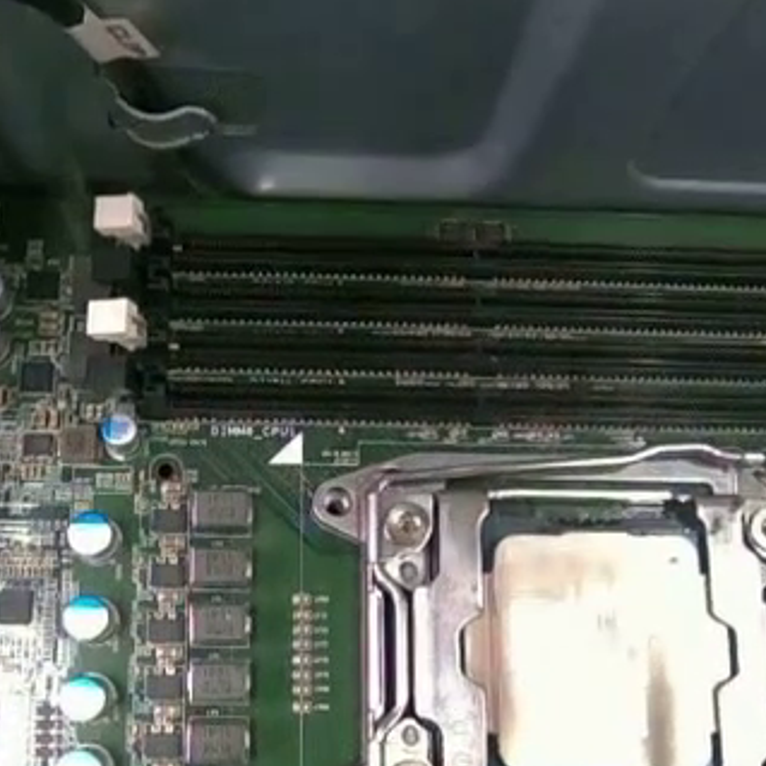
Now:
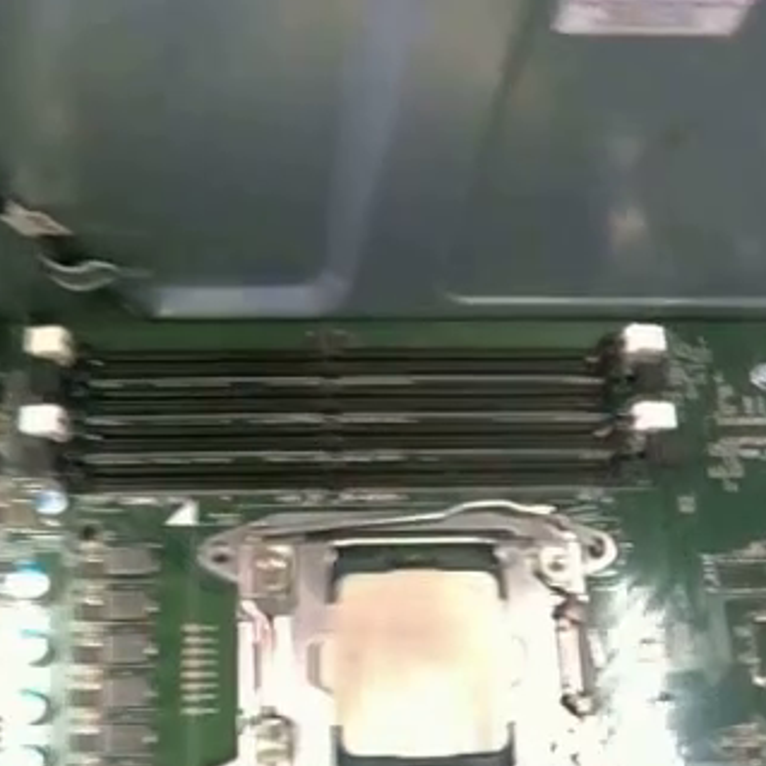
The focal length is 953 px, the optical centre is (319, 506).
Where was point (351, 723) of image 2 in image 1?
[510, 729]
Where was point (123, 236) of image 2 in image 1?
[228, 70]
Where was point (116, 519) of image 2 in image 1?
[201, 455]
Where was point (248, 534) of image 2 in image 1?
[374, 478]
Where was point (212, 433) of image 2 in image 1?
[327, 346]
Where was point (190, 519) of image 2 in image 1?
[298, 457]
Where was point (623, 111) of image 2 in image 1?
out of view
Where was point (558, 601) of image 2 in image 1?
out of view
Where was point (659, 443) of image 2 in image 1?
out of view
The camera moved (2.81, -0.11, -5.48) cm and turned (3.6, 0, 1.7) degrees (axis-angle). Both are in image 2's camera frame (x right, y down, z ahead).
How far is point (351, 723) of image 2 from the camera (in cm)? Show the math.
In image 1: (510, 729)
Lens distortion: small
Without the rotation = (510, 729) rotated by (-3.6, 0, -1.7) degrees = (521, 787)
Shift in x = 521 − 351 = 170 px
Pixels from centre = 521 − 319 = 202 px
Depth = (focal length × move right − pixels from centre × move ahead) / shift = (953 × 2.81 − 202 × (-5.48)) / 170 = (2677.93 − (-1106.96)) / 170 = 3784.89 / 170 = 22.3 cm
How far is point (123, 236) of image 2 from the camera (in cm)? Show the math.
In image 1: (228, 70)
Lens distortion: small
Without the rotation = (228, 70) rotated by (-3.6, 0, -1.7) degrees = (219, 143)
Shift in x = 219 − 123 = 96 px
Pixels from centre = 219 − 319 = -100 px
Depth = (focal length × move right − pixels from centre × move ahead) / shift = (953 × 2.81 − (-100) × (-5.48)) / 96 = (2677.93 − 548) / 96 = 2129.93 / 96 = 22.2 cm
